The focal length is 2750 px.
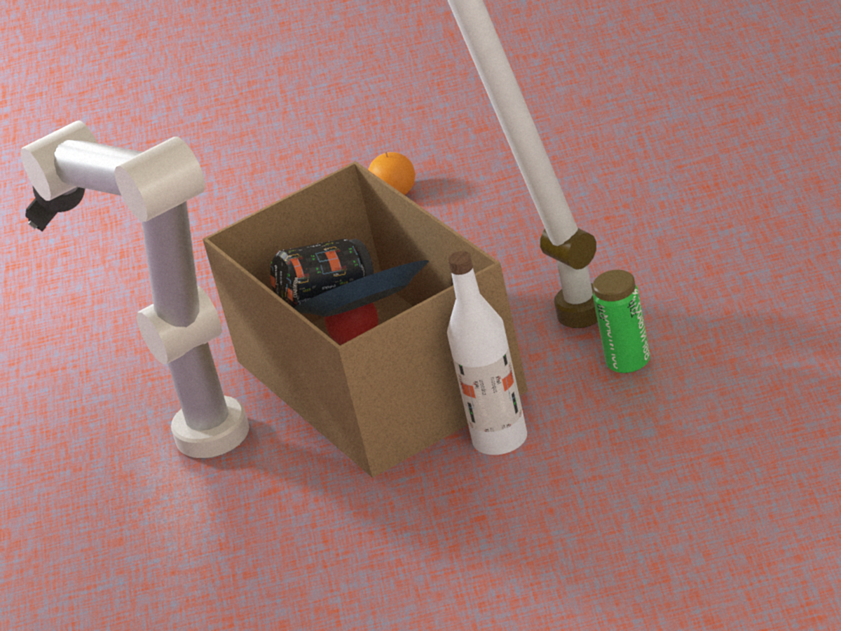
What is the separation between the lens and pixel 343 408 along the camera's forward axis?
3.703 m

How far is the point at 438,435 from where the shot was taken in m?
3.767

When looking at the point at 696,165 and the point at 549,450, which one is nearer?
the point at 549,450

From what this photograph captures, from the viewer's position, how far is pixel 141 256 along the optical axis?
4.301 m

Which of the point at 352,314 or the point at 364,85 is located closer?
the point at 352,314

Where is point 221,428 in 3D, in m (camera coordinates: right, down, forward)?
(-0.278, 0.157, 3.834)

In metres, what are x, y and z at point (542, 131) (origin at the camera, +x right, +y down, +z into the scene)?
(0.193, -0.292, 4.371)

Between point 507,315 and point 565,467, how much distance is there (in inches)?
8.97

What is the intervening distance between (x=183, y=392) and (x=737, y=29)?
1.244 metres

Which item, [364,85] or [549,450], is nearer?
[549,450]

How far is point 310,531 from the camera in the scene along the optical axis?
3.666 meters

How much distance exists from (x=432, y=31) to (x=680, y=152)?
0.641 meters

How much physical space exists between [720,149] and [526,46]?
0.506 m

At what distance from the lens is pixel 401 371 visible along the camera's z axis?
3.684m

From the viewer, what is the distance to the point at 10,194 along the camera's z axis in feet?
14.871

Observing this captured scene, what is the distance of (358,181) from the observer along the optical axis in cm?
399.5

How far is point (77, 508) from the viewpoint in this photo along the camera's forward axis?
3806 millimetres
